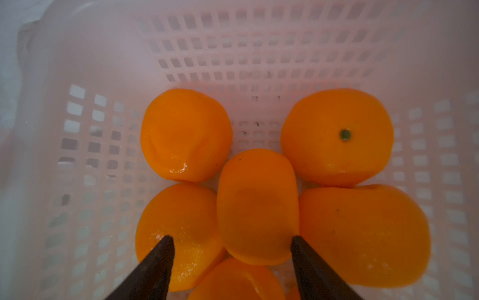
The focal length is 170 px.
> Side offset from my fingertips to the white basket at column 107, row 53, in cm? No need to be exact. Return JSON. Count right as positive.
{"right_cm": -9}
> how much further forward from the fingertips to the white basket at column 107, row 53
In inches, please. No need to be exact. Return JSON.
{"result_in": 3}
